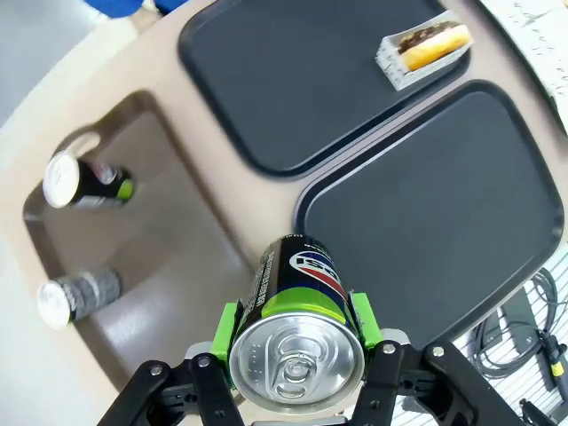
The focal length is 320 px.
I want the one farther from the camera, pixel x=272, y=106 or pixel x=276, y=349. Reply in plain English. Looking at pixel x=272, y=106 and pixel x=276, y=349, the one further back is pixel x=272, y=106.
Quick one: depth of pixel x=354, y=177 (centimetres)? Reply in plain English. Pixel x=354, y=177 has a depth from the camera of 36.2 centimetres.
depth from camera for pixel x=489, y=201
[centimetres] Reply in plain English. The depth of pixel x=489, y=201 is 34.9 centimetres.
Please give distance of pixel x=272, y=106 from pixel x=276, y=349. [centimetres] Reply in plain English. A straight line from pixel x=272, y=106 to pixel x=276, y=349 would be 31.4 centimetres long.
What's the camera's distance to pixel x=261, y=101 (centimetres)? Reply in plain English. The distance between the lens and pixel x=261, y=101 is 36.5 centimetres.
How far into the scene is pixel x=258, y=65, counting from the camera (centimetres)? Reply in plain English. In this image, the depth of pixel x=258, y=65 is roughly 36.4 centimetres.
